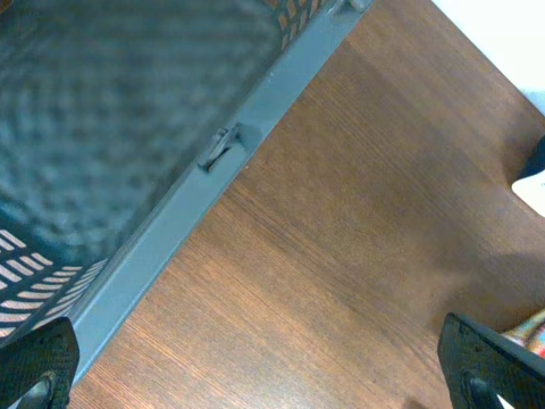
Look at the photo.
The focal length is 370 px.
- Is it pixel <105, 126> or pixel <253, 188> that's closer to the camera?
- Pixel <105, 126>.
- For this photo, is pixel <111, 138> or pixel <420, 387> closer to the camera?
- Pixel <111, 138>.
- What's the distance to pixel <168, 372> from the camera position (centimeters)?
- About 40 cm.
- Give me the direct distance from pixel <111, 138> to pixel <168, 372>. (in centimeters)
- About 26 cm.
